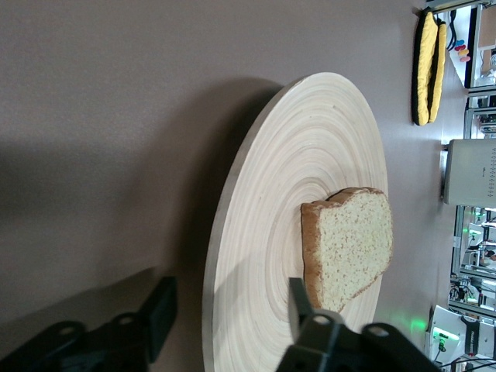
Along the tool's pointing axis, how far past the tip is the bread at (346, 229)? Around 136 millimeters forward.
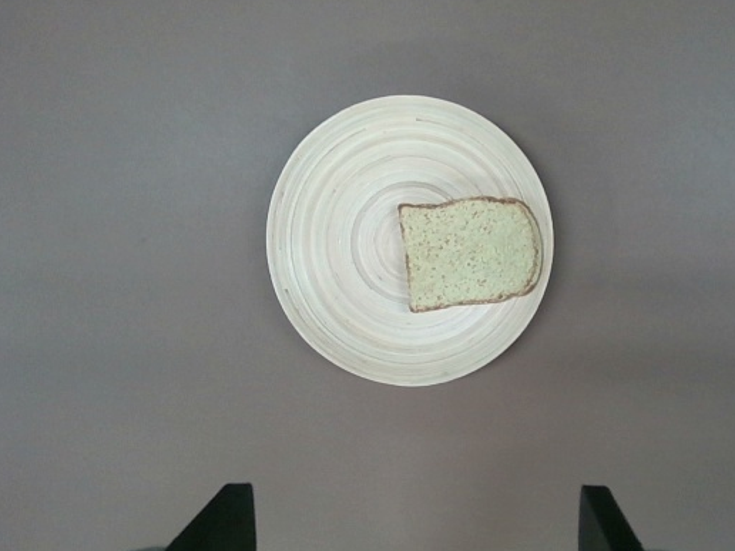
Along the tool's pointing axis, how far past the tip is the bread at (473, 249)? Around 421 millimeters forward.
